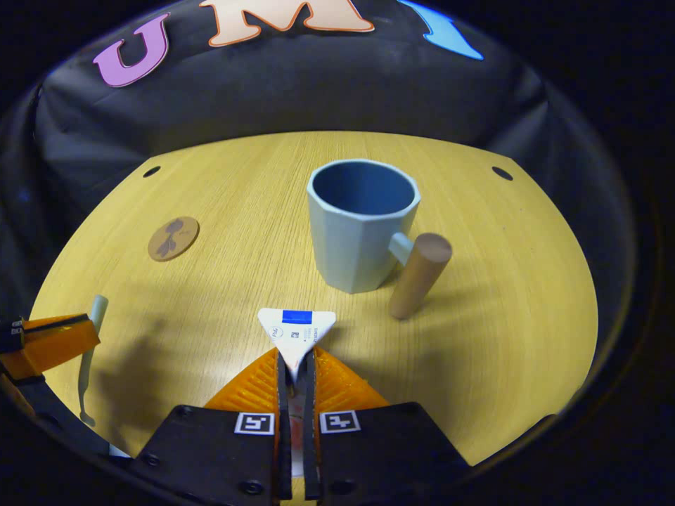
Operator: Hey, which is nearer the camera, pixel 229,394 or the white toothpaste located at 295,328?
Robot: pixel 229,394
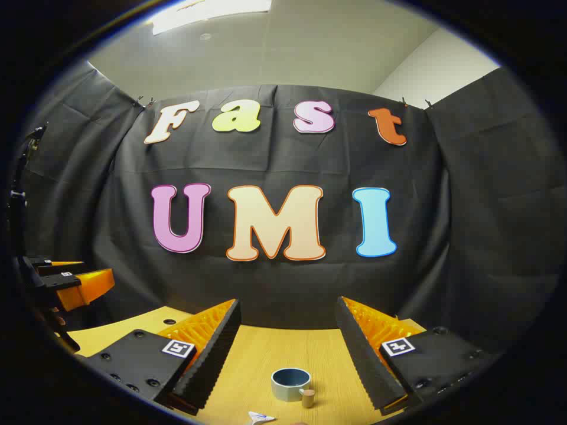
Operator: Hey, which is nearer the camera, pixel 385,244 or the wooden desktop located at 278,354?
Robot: the wooden desktop located at 278,354
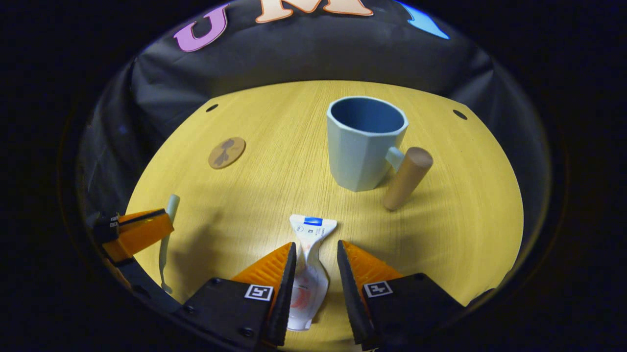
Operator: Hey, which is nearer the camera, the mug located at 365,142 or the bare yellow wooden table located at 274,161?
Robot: the mug
